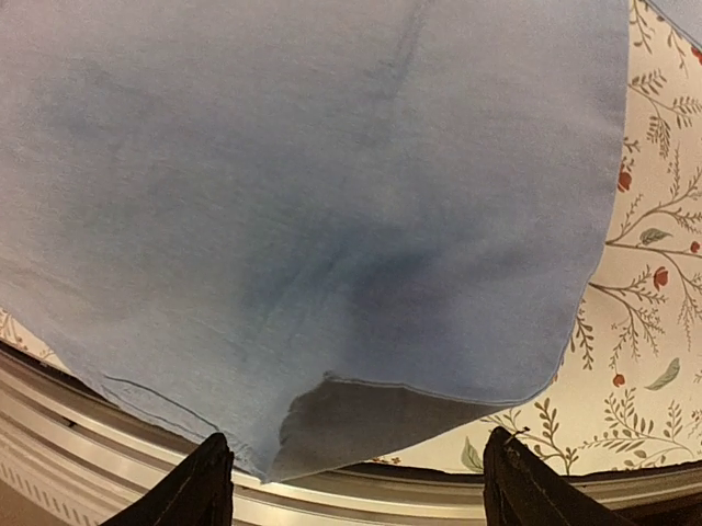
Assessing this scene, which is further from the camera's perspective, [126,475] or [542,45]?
[126,475]

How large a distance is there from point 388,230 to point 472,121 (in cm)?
5.9

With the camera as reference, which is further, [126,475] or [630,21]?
[126,475]

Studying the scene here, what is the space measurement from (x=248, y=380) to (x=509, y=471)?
0.121 metres

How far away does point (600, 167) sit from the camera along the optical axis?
142 millimetres

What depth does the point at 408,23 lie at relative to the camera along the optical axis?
140mm

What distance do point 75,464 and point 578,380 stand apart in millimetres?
305

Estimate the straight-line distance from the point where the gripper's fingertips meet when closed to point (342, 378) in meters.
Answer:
0.065

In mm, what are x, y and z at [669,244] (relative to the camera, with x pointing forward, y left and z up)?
(144, -162, 8)

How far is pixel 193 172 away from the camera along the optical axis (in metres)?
0.152

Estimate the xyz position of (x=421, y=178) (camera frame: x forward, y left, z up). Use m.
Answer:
(0.147, -0.028, 0.034)

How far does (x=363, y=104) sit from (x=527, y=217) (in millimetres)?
83

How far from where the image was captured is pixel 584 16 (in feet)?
0.438

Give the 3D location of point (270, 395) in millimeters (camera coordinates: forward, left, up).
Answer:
(161, 38, -61)

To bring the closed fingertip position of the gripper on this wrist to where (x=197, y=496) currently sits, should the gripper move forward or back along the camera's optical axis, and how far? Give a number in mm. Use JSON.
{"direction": "back", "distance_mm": 24}

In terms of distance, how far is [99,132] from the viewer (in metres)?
0.152

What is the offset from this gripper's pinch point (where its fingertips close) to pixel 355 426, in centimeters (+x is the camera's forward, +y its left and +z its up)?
(6.7, 0.0, -2.4)

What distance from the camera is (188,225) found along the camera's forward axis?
0.506 feet

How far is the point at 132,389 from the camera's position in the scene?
165 millimetres

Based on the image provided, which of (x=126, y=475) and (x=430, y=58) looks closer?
(x=430, y=58)

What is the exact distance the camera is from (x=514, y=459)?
73mm

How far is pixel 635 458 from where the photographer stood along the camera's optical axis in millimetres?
157

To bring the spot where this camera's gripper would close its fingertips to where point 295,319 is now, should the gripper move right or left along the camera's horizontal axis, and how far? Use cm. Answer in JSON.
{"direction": "left", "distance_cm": 2.6}

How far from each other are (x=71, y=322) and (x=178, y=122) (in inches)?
4.87

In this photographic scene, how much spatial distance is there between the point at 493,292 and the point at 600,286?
56 millimetres
